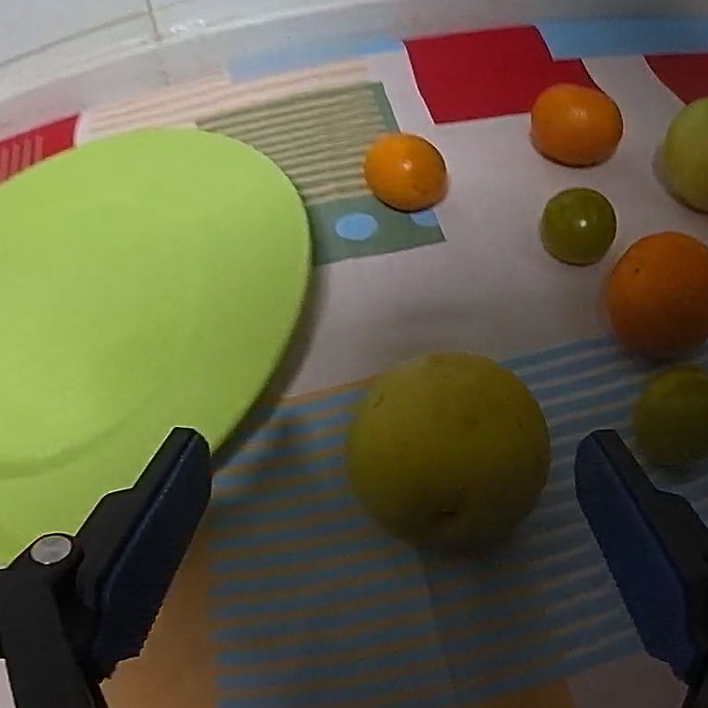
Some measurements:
Input: What's the minimum gripper opening that fits around the yellow-green fruit @ column 447, row 435? Tell me briefly.
Output: roughly 4.6 centimetres
Input: distance camera the yellow-green fruit @ column 447, row 435
Tell me briefly.
Output: The yellow-green fruit @ column 447, row 435 sits about 11.7 centimetres away.
Input: Is the orange @ column 663, row 289 nearer to the camera than the lime-green plate @ column 124, row 289, or the other way round? Tell me briefly.
Output: The orange is closest.
